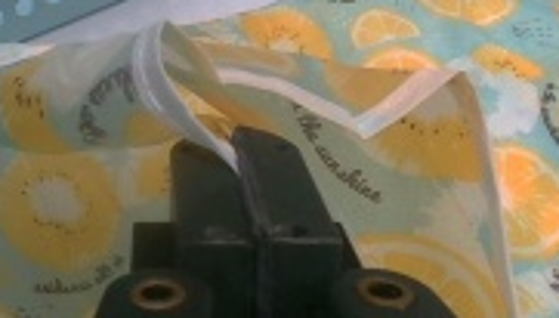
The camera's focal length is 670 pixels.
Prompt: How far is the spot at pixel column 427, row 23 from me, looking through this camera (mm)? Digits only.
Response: 325

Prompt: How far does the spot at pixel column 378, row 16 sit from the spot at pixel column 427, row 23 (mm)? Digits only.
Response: 23

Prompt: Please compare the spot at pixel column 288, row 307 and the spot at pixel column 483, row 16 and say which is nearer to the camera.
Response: spot at pixel column 288, row 307

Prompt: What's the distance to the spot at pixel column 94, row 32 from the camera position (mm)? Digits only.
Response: 314

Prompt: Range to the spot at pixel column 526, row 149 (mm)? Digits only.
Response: 292

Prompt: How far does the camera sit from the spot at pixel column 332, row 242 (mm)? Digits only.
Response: 82

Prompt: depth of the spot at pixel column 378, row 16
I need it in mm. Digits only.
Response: 322

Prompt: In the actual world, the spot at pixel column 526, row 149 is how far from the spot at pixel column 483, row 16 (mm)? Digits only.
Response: 74

